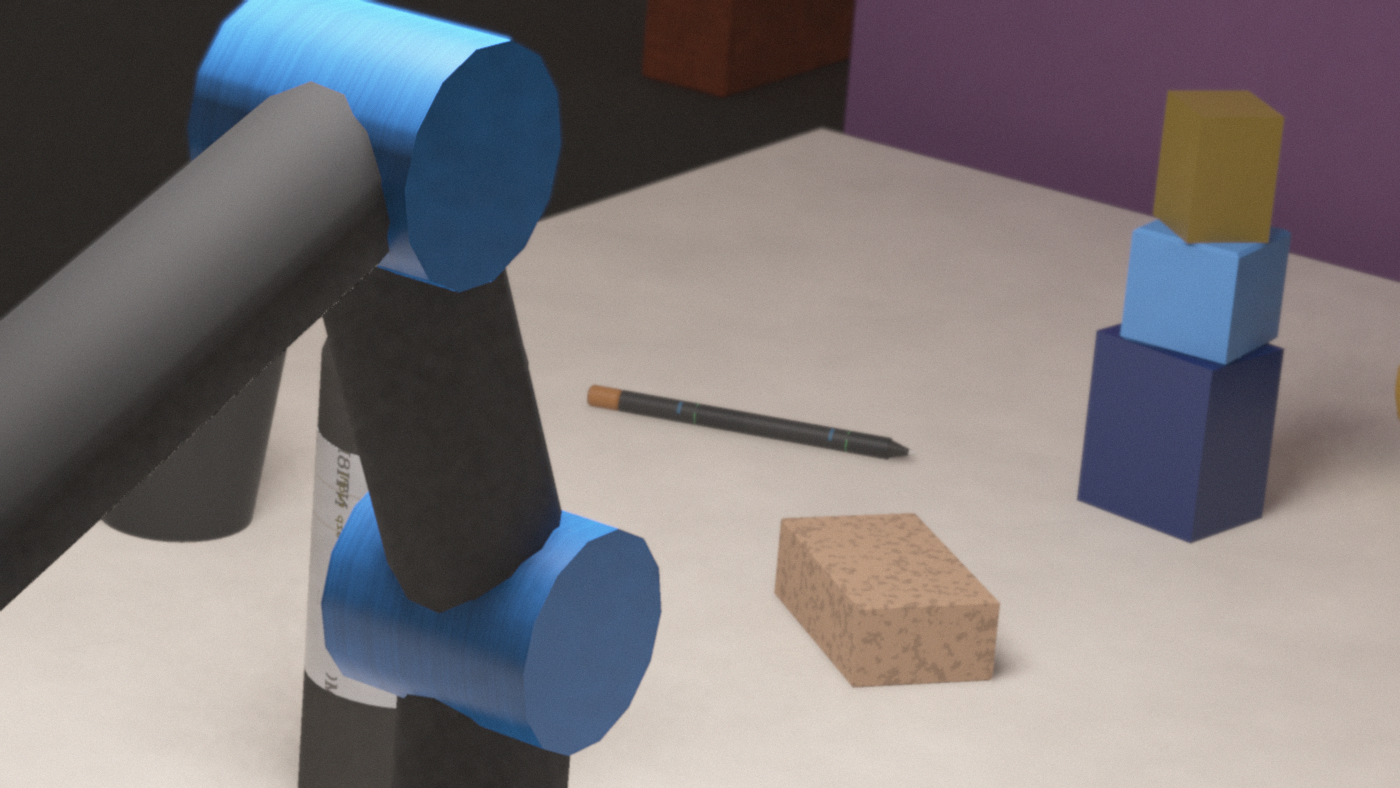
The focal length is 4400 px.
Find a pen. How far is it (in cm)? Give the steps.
Pixel: (746, 423)
Edges: (587, 394), (915, 453)
Size in pixels = √((915 - 587)² + (453 - 394)²) = 333 px
Physical size ≈ 12.6 cm
Distance = focal length × physical size / size in pixels = 4400 × 12.6 / 333 = 166.5 cm
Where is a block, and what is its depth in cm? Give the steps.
Pixel: (1178, 436)
Edges: (1085, 424), (1270, 448)
Size in pixels = √((1270 - 1085)² + (448 - 424)²) = 187 px
Physical size ≈ 6.7 cm
Distance = focal length × physical size / size in pixels = 4400 × 6.7 / 187 = 157.6 cm
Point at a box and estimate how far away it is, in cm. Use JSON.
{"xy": [886, 600], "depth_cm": 141.7}
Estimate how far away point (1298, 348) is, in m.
1.789
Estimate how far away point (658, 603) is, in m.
1.146
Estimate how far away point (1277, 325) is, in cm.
158.0
